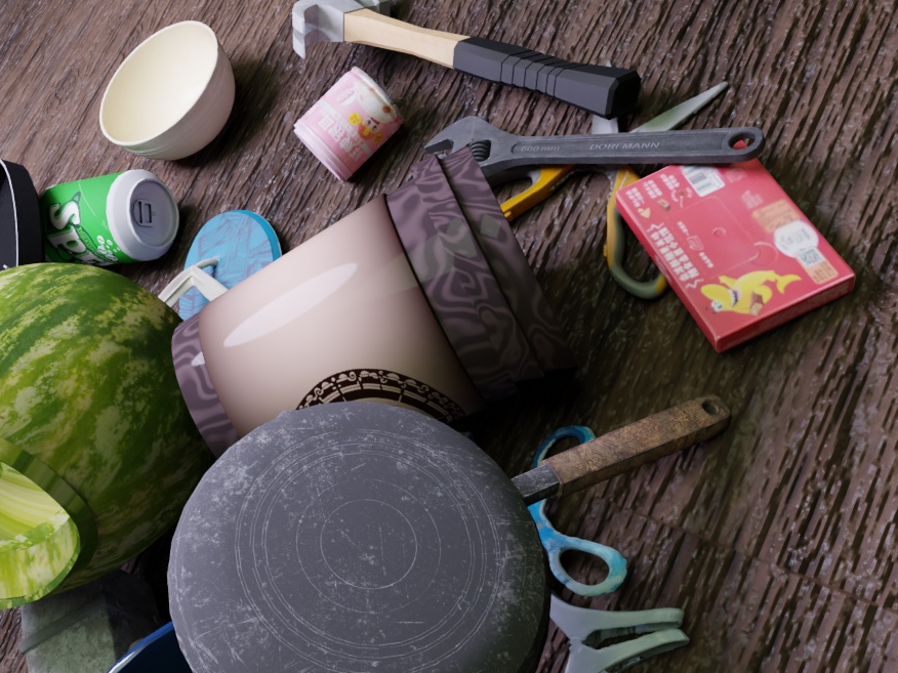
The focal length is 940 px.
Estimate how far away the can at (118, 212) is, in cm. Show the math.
Edge pixels: (43, 217), (179, 218)
Physical span across the view ~ 13.6 cm
Span in pixels = sqrt((179 - 43)**2 + (218 - 217)**2) = 136 px
Distance from the camera = focal length * physical span / span in pixels = 940 * 13.6 / 136 = 94.0 cm
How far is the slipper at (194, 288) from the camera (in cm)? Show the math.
Edge pixels: (260, 215), (206, 444)
Physical span across the view ~ 20.3 cm
Span in pixels = sqrt((260 - 206)**2 + (444 - 215)**2) = 235 px
Distance from the camera = focal length * physical span / span in pixels = 940 * 20.3 / 235 = 81.2 cm
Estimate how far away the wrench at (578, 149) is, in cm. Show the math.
Edge pixels: (427, 145), (754, 158)
Physical span across the view ~ 23.9 cm
Span in pixels = sqrt((754 - 427)**2 + (158 - 145)**2) = 327 px
Distance from the camera = focal length * physical span / span in pixels = 940 * 23.9 / 327 = 68.7 cm
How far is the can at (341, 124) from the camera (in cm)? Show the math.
Edge pixels: (383, 89), (315, 157)
Physical span across the view ~ 8.4 cm
Span in pixels = sqrt((383 - 315)**2 + (157 - 89)**2) = 96 px
Distance from the camera = focal length * physical span / span in pixels = 940 * 8.4 / 96 = 82.2 cm
